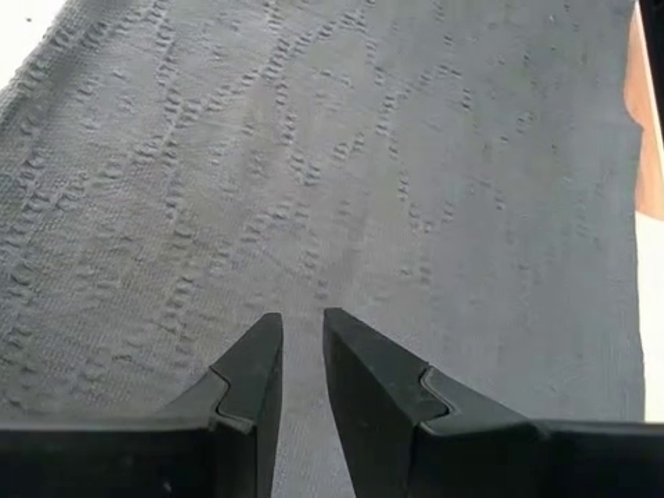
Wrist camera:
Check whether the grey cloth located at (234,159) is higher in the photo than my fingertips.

yes

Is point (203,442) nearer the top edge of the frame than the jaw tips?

no

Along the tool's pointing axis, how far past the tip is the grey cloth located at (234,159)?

134 millimeters

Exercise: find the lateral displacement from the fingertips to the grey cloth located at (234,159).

left 27 millimeters

